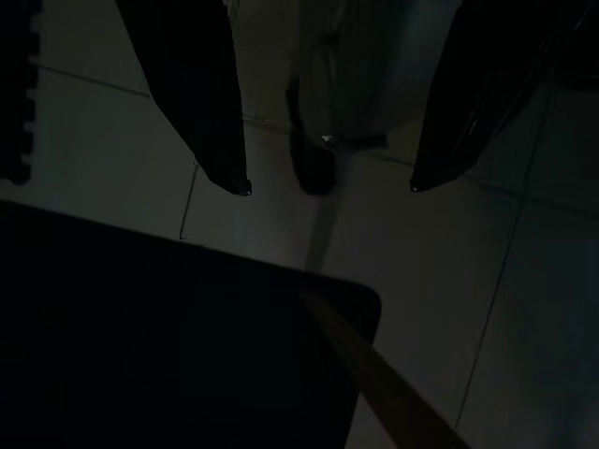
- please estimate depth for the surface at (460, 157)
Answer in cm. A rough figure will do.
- 9 centimeters
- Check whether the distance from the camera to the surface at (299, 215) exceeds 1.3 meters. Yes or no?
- no
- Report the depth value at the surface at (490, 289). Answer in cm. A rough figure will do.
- 70 centimeters
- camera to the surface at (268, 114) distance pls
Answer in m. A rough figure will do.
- 0.64 meters
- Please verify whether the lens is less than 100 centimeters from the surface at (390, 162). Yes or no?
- yes
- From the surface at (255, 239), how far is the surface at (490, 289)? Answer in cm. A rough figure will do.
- 45 centimeters
